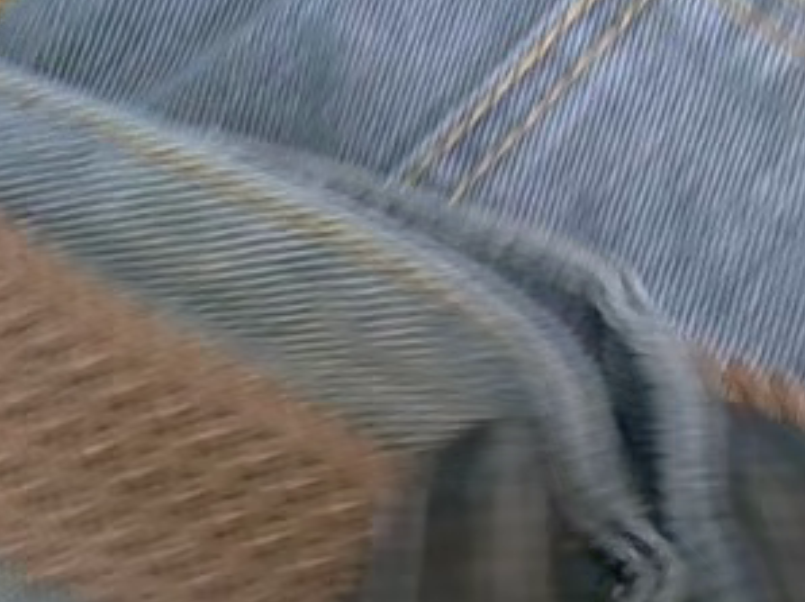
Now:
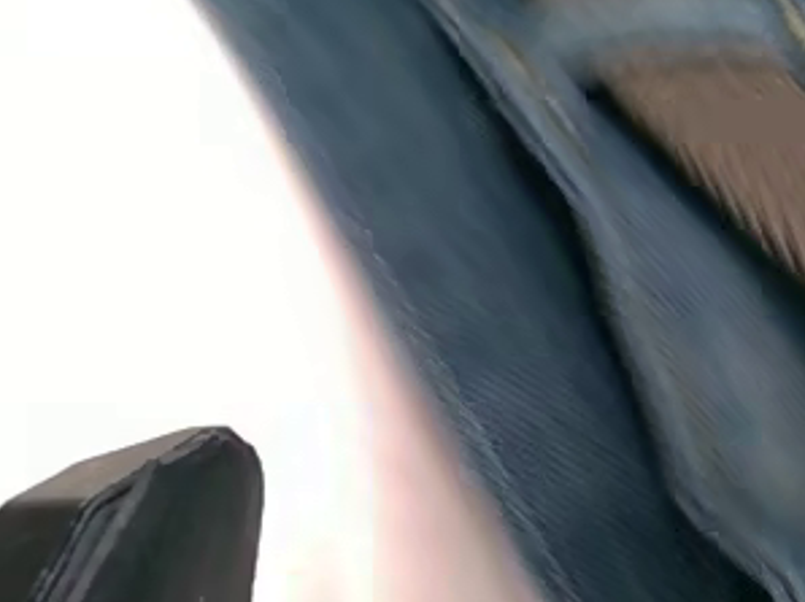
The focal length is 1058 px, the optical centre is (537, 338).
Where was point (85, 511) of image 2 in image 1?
on the gripper
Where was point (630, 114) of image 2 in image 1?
out of view
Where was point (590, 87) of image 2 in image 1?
out of view
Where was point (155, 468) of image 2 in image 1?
on the gripper
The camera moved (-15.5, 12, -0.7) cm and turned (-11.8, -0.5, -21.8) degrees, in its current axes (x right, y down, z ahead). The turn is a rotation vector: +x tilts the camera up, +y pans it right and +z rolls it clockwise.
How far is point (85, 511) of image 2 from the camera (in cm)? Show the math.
In image 1: it moves with the camera, so can't triangulate
Depth by eye ≈ 7.2 cm
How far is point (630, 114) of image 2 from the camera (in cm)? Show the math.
In image 1: out of view, so can't triangulate
Depth by eye ≈ 13.0 cm
